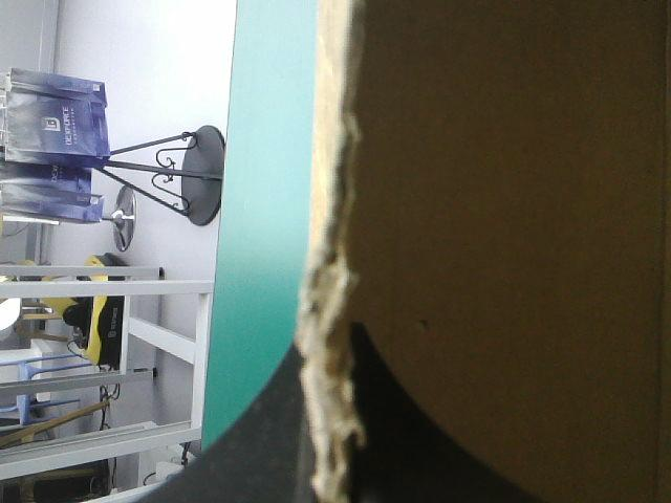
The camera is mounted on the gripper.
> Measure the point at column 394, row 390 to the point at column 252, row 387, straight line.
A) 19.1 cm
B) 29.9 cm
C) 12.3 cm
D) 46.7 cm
D
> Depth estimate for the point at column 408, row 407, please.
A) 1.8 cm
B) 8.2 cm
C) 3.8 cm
B
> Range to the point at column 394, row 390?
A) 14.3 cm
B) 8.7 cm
B
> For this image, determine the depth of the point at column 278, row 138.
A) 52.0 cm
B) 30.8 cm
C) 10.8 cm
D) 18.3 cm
A
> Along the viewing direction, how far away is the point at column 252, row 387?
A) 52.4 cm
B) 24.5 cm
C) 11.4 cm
A
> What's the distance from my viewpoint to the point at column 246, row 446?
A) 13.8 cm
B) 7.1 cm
B
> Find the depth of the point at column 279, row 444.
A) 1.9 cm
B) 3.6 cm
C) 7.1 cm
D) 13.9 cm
C
